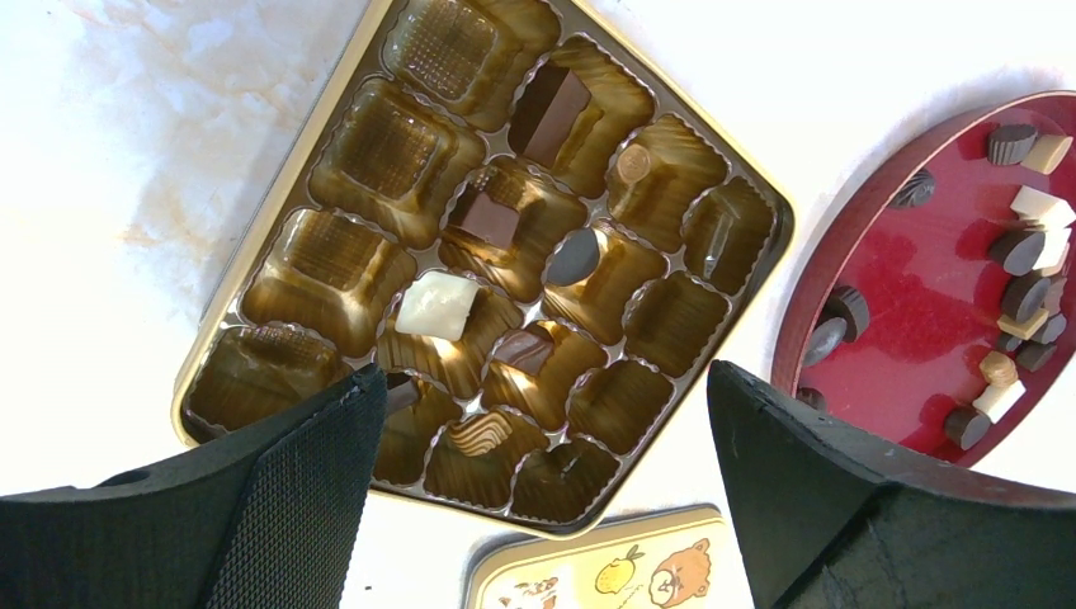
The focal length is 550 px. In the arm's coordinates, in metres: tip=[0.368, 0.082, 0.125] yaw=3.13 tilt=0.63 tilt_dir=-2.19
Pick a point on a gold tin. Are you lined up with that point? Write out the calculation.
Gold tin: pixel (647, 180)
Going straight down, the gripper lands at: (472, 288)
Offset right in the image ≈ 0.082 m
Offset up in the image ≈ 0.036 m
Image right, in the arm's axes = (cos(yaw), sin(yaw)) = (cos(3.13), sin(3.13)) = (-1.000, 0.012)
Image up, in the arm's axes = (-sin(yaw), cos(yaw)) = (-0.012, -1.000)
Move = offset right × image right + offset up × image up = 0.082 × (-1.000, 0.012) + 0.036 × (-0.012, -1.000) = (-0.082, -0.035) m
Target = tip + move = (0.368, 0.082) + (-0.082, -0.035) = (0.286, 0.047) m
Length of the move = √((-0.082)² + (-0.035)²) = 0.089 m
Lined up (within 0.02 m)? 0.089 ≥ 0.02, so no
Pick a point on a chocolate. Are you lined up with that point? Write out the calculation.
Chocolate: pixel (1010, 142)
Going straight down, the gripper lands at: (472, 288)
Offset right in the image ≈ 0.320 m
Offset up in the image ≈ 0.047 m
Image right, in the arm's axes = (cos(yaw), sin(yaw)) = (cos(3.13), sin(3.13)) = (-1.000, 0.012)
Image up, in the arm's axes = (-sin(yaw), cos(yaw)) = (-0.012, -1.000)
Move = offset right × image right + offset up × image up = 0.320 × (-1.000, 0.012) + 0.047 × (-0.012, -1.000) = (-0.321, -0.043) m
Target = tip + move = (0.368, 0.082) + (-0.321, -0.043) = (0.047, 0.039) m
Length of the move = √((-0.321)² + (-0.043)²) = 0.324 m
Lined up (within 0.02 m)? 0.324 ≥ 0.02, so no
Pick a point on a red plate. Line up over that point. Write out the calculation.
Red plate: pixel (906, 254)
Going straight down, the gripper lands at: (472, 288)
Offset right in the image ≈ 0.288 m
Offset up in the image ≈ -0.023 m (as if seen from straight overhead; perspective puts the point's pixel above the landing spot)
Image right, in the arm's axes = (cos(yaw), sin(yaw)) = (cos(3.13), sin(3.13)) = (-1.000, 0.012)
Image up, in the arm's axes = (-sin(yaw), cos(yaw)) = (-0.012, -1.000)
Move = offset right × image right + offset up × image up = 0.288 × (-1.000, 0.012) + (-0.023) × (-0.012, -1.000) = (-0.288, 0.026) m
Target = tip + move = (0.368, 0.082) + (-0.288, 0.026) = (0.080, 0.108) m
Length of the move = √((-0.288)² + 0.026²) = 0.289 m
Lined up before moving (within 0.02 m)? 0.289 ≥ 0.02, so no
